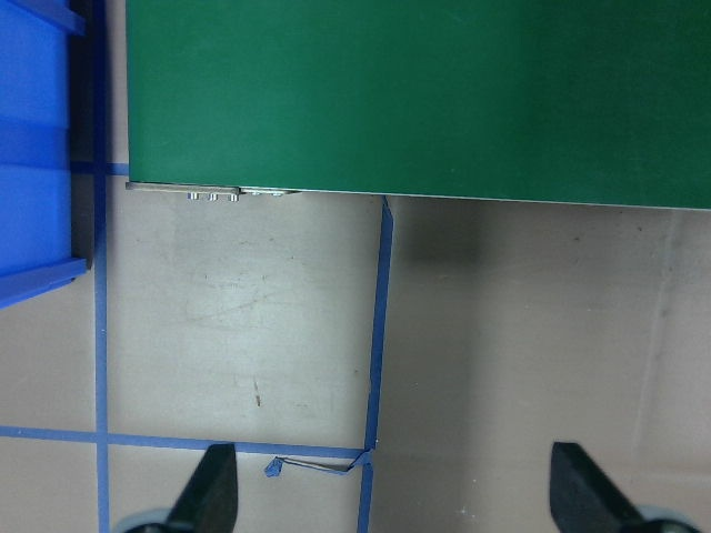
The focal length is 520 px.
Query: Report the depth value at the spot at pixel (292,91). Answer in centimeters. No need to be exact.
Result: The depth at the spot at pixel (292,91) is 35cm.
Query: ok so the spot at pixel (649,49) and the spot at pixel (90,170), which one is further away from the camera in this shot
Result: Of the spot at pixel (649,49) and the spot at pixel (90,170), the camera is farther from the spot at pixel (90,170).
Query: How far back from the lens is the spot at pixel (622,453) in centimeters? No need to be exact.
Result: As far as I can tell, the spot at pixel (622,453) is 47cm from the camera.
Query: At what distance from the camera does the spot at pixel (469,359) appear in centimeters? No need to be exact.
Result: Seen from the camera, the spot at pixel (469,359) lies at a depth of 45cm.
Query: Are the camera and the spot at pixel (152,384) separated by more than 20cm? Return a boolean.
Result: True
